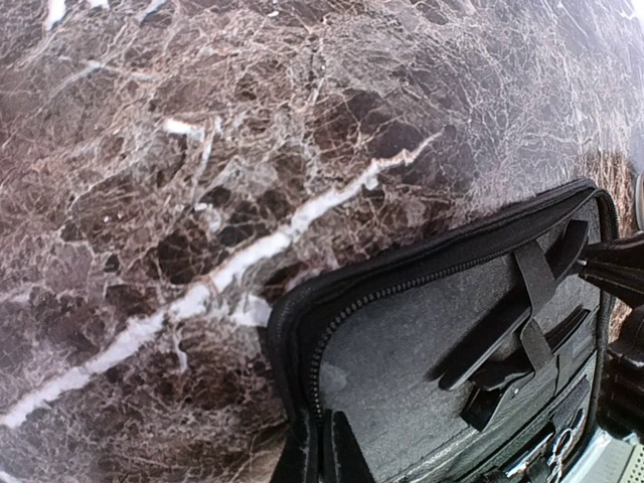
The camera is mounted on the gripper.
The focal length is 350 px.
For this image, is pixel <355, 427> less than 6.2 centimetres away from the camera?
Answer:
No.
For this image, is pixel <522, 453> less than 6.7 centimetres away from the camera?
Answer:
No.
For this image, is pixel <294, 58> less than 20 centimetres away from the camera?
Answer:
Yes.
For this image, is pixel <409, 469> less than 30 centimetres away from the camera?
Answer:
Yes.
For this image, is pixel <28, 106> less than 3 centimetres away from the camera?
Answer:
No.
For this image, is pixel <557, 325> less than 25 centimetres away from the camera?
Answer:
Yes.
